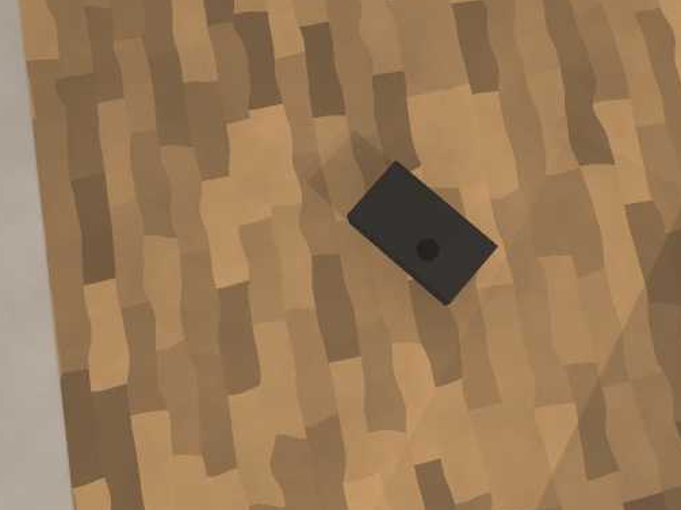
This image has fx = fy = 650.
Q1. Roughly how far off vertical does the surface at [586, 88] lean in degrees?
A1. 90

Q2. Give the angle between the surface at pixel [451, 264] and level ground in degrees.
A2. 0

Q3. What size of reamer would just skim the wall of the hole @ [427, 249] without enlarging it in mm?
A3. 11

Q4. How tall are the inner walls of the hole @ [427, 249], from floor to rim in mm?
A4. 12

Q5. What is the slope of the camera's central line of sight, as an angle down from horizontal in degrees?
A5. 82

